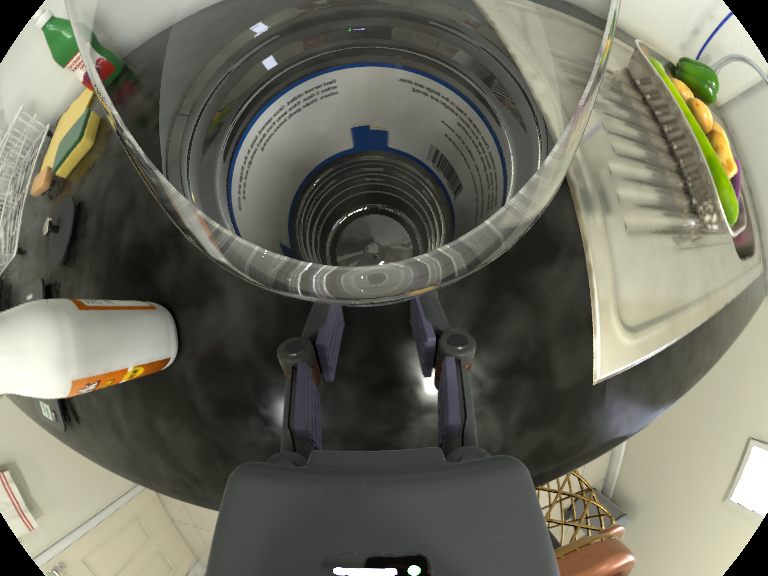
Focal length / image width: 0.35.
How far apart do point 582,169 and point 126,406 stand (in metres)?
0.470

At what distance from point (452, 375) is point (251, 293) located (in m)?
0.137

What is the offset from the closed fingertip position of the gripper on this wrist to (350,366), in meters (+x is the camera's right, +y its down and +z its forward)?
(-0.017, 0.032, 0.026)

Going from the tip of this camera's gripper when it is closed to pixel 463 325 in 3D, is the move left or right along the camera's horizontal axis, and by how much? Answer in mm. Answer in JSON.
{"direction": "right", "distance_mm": 54}

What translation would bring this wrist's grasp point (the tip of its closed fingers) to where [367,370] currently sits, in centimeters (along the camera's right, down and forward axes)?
(-0.6, 3.4, 2.6)

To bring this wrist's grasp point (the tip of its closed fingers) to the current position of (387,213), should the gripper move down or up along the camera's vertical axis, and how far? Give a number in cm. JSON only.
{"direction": "up", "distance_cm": 6.5}

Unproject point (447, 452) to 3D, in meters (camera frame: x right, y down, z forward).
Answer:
(0.019, 0.050, 0.069)

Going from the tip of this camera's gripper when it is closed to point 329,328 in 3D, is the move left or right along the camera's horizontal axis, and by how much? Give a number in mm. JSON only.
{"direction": "left", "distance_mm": 20}

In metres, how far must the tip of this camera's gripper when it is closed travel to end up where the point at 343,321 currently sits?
0.024

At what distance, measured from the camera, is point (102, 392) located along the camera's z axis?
154mm

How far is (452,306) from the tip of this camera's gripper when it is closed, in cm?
5.5

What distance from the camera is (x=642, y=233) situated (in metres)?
0.173

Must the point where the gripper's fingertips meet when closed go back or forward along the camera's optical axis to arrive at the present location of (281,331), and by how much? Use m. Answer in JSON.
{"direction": "forward", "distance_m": 0.026}

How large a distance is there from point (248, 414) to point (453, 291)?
0.540ft

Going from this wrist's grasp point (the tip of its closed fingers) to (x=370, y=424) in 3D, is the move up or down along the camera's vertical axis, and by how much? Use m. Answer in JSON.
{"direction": "down", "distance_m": 0.072}

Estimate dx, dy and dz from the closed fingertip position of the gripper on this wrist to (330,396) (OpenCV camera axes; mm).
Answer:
(-30, 52, 25)

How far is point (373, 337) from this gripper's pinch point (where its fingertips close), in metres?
0.030

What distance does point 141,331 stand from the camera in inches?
4.67

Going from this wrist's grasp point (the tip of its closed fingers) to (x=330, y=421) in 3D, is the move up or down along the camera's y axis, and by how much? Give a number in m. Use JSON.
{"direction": "down", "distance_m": 0.071}

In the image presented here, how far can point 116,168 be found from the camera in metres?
0.167
